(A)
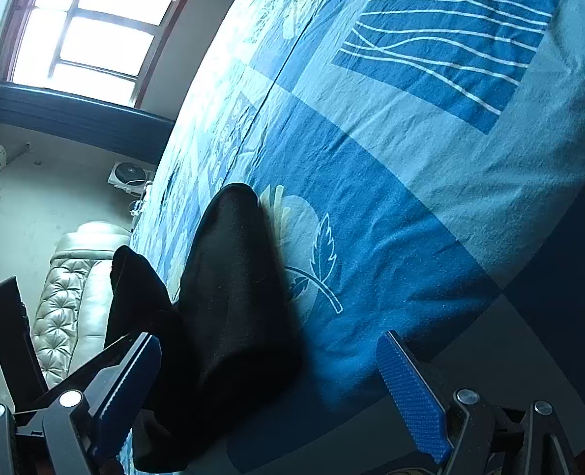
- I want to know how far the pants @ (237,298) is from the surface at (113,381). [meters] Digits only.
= 0.100
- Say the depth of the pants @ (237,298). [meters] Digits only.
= 0.172
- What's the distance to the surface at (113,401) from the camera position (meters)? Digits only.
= 0.067
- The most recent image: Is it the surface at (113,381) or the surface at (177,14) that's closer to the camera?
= surface at (113,381)
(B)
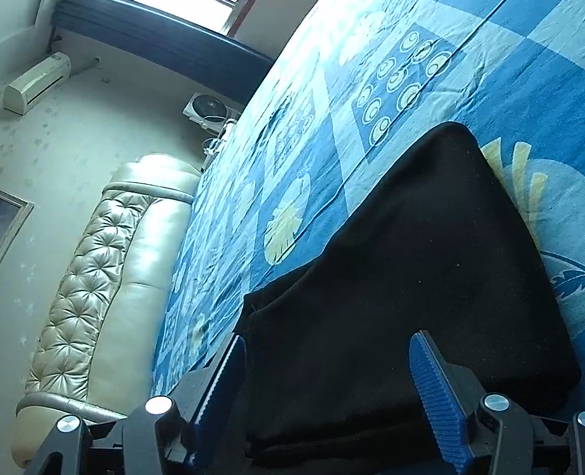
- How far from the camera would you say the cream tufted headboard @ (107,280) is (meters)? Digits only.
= 1.343
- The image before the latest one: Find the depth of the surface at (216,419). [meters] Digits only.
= 0.183
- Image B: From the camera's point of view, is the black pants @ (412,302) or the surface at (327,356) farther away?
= surface at (327,356)
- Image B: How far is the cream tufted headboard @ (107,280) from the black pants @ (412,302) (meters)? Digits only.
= 1.502
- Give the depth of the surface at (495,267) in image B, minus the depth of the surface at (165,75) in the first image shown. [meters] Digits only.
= -2.379
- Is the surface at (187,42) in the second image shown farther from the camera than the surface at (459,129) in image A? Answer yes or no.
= yes
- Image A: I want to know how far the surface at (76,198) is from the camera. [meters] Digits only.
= 2.213
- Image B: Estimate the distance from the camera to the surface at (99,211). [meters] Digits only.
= 1.614
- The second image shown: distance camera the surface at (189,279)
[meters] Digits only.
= 1.095
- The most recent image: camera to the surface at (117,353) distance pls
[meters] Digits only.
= 1.119
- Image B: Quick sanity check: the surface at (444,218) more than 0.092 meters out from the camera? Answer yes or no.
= yes
